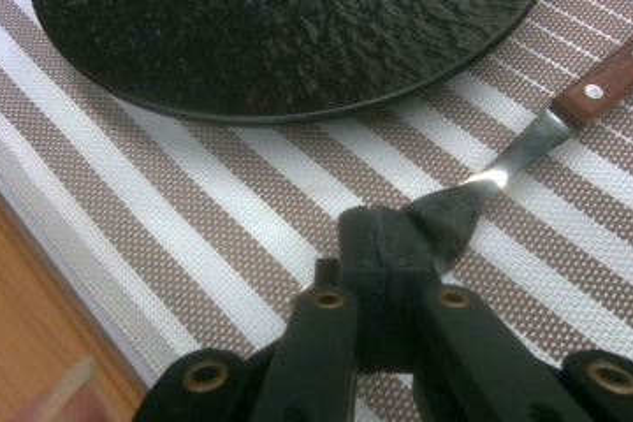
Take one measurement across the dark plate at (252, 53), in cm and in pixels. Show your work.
True size ≈ 13.7 cm
Edges: (69, 62), (472, 62)
Size in the image = 472 - 69 = 403 px
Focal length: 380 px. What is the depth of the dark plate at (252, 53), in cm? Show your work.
Depth = focal length · true size / size in the image = 380 · 13.7 / 403 = 12.9 cm
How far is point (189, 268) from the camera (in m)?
0.125
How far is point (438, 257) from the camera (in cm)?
9.6
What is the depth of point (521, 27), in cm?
15.7
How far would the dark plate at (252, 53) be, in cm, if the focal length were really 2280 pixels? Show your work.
Depth = focal length · true size / size in the image = 2280 · 13.7 / 403 = 77.5 cm
